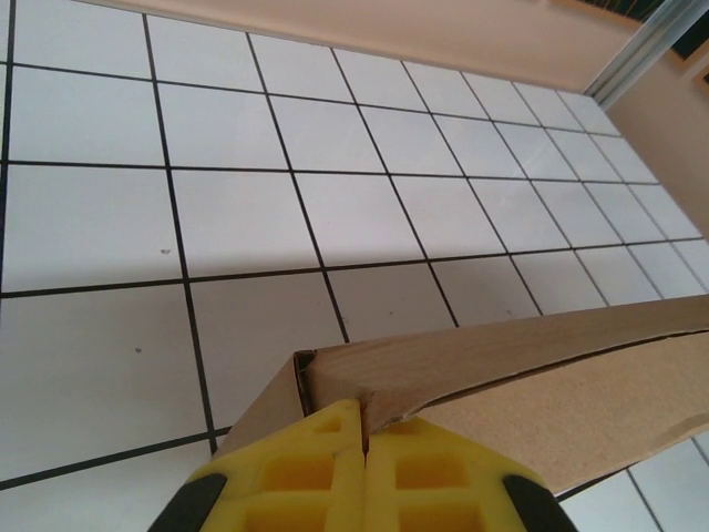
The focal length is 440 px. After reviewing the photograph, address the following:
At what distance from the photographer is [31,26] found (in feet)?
1.167

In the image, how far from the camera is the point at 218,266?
30.2 cm

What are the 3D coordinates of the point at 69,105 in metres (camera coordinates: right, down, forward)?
(-0.214, -0.123, 0.327)

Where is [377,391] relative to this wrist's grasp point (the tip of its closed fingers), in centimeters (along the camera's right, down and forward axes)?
(0.4, -0.8, 0.0)

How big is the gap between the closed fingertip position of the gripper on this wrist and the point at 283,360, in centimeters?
19.7

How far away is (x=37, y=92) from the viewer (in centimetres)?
32.3

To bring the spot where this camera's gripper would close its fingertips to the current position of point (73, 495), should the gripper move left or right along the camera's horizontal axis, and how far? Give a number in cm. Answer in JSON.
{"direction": "left", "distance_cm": 13.4}

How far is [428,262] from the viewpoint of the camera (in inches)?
15.00

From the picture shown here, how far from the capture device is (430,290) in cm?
36.4

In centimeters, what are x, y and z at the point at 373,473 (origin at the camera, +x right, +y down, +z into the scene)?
(0.3, 3.0, 6.5)

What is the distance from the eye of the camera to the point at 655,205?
2.011ft

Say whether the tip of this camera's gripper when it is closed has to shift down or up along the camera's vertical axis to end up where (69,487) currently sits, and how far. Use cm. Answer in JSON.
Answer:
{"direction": "down", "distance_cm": 7.1}

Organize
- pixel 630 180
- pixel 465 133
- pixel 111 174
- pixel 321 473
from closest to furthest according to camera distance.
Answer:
pixel 321 473
pixel 111 174
pixel 465 133
pixel 630 180

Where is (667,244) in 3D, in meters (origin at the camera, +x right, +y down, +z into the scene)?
(0.409, -0.031, 0.563)

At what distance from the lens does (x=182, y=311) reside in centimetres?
27.6

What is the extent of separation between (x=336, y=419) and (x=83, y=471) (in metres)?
0.197

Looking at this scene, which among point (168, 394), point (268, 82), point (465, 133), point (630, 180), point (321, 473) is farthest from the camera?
point (630, 180)

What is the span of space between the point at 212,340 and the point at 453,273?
0.214 metres

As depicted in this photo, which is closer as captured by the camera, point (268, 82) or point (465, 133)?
point (268, 82)

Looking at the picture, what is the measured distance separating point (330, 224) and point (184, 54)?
0.220 m

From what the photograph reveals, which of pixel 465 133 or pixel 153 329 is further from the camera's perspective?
pixel 465 133

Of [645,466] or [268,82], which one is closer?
[645,466]

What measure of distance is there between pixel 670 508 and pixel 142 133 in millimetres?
502

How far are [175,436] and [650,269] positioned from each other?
0.536 meters

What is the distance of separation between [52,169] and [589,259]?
502 millimetres

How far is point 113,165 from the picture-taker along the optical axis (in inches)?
12.35

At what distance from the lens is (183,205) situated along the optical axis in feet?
1.045
